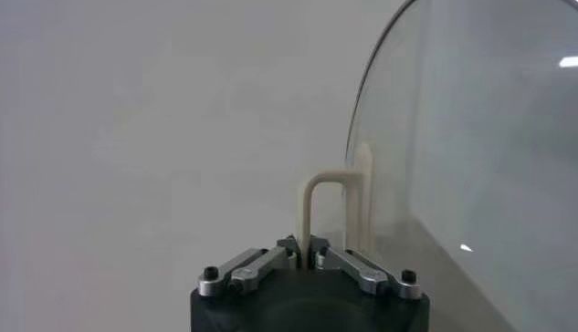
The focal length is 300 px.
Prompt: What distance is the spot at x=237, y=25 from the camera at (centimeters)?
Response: About 58.3 centimeters

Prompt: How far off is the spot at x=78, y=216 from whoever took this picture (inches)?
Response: About 27.6 inches

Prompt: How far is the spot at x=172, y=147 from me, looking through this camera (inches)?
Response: About 25.7 inches

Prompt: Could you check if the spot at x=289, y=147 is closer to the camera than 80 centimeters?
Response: Yes

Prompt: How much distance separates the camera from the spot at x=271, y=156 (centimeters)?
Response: About 64.2 centimeters

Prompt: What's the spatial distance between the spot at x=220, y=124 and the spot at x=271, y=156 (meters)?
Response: About 0.127 meters

